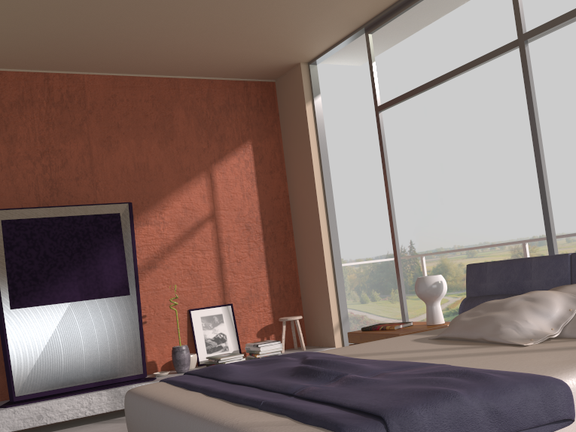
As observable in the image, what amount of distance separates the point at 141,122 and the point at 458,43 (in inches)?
745

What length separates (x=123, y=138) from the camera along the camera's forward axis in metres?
6.45

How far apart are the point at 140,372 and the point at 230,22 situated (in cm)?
305

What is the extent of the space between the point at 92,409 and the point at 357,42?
4.06 meters

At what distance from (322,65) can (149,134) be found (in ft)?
60.3

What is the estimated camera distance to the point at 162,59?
625cm

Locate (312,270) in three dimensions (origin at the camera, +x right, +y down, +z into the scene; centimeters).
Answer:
(26, 56, 686)

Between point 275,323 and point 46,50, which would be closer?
point 46,50

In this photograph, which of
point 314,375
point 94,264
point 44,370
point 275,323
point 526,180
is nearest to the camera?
point 314,375

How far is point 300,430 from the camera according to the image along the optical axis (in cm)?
195

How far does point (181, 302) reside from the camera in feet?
21.3

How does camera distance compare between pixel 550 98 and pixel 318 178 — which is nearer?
pixel 318 178

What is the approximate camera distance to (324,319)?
6714 mm

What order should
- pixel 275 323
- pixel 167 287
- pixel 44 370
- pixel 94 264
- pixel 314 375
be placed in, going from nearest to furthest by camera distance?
pixel 314 375 < pixel 44 370 < pixel 94 264 < pixel 167 287 < pixel 275 323

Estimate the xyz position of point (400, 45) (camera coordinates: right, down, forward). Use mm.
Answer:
(3957, -6005, 23650)

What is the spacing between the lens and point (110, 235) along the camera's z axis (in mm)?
5858

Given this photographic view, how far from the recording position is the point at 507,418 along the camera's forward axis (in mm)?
2050

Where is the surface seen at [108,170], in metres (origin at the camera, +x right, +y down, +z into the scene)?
(-1.69, -0.43, 6.34)

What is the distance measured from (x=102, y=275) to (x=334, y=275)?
224cm

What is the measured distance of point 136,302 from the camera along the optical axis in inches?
230

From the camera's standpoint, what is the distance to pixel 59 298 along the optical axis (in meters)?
5.56

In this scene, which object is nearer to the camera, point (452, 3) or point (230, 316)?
point (452, 3)

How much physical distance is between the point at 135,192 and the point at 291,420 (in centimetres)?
467
